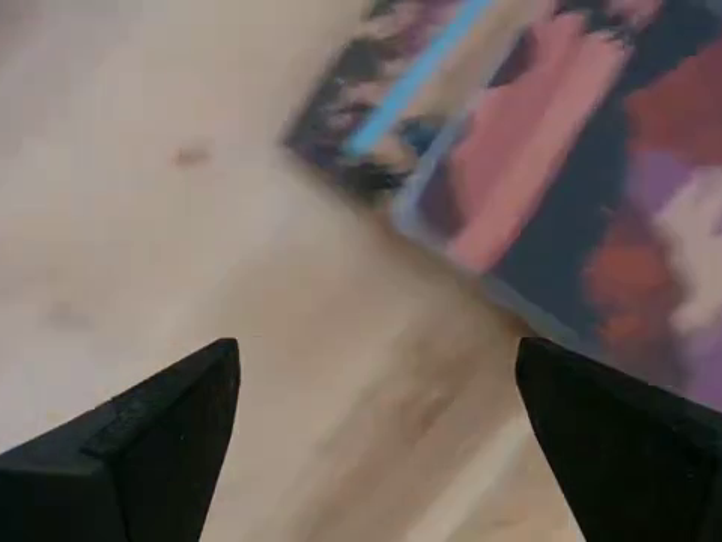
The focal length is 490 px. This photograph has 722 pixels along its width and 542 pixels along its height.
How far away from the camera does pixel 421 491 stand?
247 mm

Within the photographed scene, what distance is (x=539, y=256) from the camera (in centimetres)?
20.4

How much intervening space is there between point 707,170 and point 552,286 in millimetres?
90

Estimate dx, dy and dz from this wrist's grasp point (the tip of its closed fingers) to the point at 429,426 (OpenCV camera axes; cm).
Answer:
(2.9, 5.8, 13.7)

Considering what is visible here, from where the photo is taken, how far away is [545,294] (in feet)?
0.669

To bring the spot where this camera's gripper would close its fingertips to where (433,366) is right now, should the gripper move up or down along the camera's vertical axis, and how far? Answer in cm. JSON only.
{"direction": "down", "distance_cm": 2.8}

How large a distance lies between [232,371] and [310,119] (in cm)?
14.1

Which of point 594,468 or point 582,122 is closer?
point 594,468

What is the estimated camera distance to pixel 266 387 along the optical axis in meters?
0.231

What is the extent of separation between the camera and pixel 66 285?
214 millimetres

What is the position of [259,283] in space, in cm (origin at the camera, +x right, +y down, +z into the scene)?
(-4.9, 0.6, 23.0)

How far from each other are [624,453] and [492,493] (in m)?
0.201

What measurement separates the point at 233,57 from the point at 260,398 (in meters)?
0.162

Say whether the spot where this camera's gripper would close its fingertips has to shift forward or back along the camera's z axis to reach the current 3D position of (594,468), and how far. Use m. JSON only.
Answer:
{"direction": "back", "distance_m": 0.028}

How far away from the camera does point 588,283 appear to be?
0.210m

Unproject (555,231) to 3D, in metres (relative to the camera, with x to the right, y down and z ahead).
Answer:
(0.081, -0.017, 0.206)

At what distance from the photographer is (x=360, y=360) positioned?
240mm

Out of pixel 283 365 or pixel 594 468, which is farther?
pixel 283 365

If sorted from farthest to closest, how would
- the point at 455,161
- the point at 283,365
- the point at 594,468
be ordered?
the point at 283,365, the point at 455,161, the point at 594,468

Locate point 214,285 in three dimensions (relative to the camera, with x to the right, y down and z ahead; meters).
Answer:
(-0.069, 0.007, 0.226)

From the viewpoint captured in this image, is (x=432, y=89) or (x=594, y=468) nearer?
(x=594, y=468)

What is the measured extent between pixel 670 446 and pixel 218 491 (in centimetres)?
21.2

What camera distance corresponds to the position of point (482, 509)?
0.253 m

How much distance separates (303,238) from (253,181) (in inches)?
1.40

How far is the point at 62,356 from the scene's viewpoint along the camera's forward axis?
0.702 feet

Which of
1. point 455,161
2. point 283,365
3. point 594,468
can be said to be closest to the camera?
point 594,468

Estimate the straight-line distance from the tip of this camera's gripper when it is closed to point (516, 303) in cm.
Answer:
10.9
